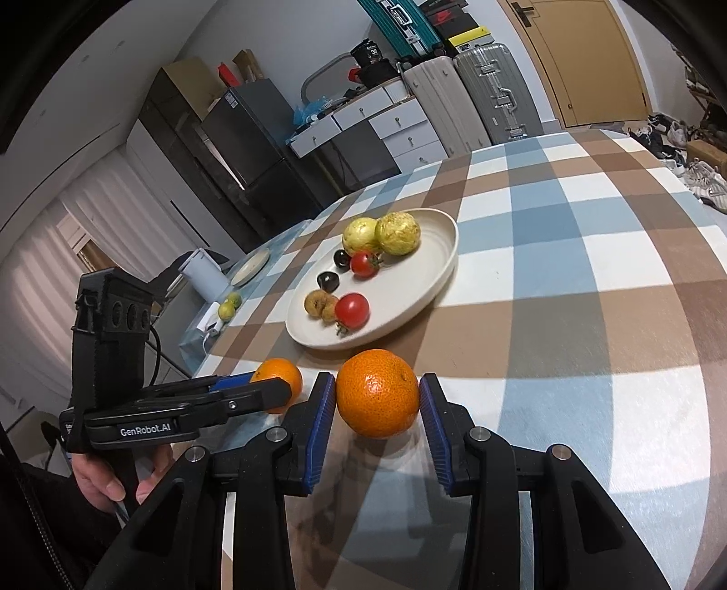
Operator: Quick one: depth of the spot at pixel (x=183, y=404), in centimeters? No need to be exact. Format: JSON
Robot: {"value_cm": 12}
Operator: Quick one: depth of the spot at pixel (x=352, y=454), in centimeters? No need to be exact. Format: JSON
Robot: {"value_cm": 17}
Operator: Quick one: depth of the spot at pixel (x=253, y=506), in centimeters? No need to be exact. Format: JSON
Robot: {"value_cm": 5}
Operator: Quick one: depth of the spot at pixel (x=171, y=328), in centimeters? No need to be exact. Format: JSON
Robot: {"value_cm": 109}
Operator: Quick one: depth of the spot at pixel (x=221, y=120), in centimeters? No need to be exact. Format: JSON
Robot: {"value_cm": 161}
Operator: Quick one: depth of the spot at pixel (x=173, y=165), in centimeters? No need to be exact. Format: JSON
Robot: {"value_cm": 213}
